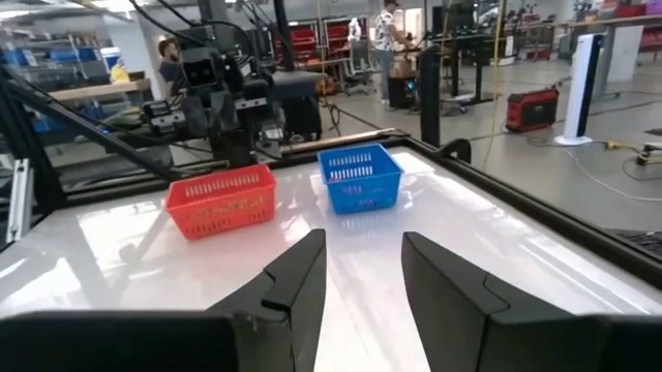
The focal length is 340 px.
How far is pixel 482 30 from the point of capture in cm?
323.0

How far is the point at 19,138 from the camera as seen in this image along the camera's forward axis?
1.858 feet

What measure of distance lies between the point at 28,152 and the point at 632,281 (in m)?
0.873

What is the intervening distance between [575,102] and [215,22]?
9.625 ft

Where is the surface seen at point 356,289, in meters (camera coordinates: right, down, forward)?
(0.024, 0.102, 0.335)

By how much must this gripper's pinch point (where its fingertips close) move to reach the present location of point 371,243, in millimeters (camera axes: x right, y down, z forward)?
(38, 49, 300)

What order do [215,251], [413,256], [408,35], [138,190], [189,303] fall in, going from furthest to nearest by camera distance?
1. [408,35]
2. [138,190]
3. [215,251]
4. [189,303]
5. [413,256]

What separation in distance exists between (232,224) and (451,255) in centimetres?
42.9

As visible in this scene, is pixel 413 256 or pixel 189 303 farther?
pixel 189 303

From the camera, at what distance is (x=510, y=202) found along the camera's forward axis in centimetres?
47.9

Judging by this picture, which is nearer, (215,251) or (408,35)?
(215,251)

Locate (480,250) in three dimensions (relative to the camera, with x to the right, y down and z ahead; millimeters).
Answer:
(169, 71, 378)

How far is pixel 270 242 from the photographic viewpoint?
0.433 metres

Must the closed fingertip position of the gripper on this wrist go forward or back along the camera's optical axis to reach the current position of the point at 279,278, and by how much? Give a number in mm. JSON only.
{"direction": "back", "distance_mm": 38}

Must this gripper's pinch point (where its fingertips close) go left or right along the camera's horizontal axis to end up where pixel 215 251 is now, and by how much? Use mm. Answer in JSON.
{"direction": "left", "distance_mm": 159}

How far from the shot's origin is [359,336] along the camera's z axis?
0.280 m

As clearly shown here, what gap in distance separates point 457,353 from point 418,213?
1.349 ft

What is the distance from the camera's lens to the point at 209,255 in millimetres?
417

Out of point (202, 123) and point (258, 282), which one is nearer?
point (258, 282)

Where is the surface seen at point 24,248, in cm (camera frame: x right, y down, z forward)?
(-45.0, 8.9, 48.4)

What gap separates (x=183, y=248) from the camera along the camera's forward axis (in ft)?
1.442

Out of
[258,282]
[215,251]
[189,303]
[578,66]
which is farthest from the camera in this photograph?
[578,66]

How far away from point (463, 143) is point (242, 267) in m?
0.481

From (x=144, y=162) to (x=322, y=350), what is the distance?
0.541m

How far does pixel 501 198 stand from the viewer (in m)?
0.494

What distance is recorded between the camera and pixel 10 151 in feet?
1.844

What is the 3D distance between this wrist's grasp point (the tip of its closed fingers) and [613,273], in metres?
0.354
